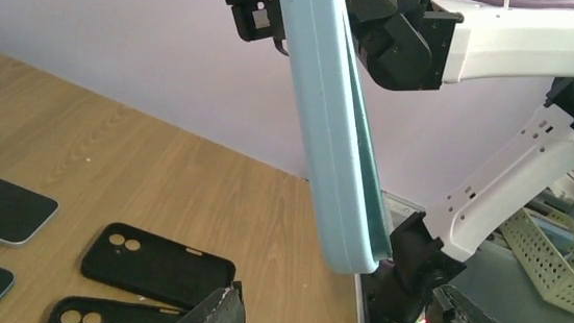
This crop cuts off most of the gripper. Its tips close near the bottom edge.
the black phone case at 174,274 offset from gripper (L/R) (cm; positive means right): -17.2
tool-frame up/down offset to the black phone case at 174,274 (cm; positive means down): 22.6
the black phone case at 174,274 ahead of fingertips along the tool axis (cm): 27.6
